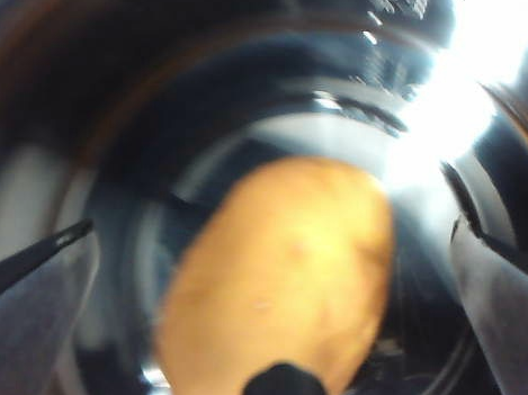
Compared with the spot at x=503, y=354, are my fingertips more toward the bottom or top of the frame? Top.
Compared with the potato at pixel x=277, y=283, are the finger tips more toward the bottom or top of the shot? Top.
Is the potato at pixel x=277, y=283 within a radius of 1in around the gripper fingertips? Yes.
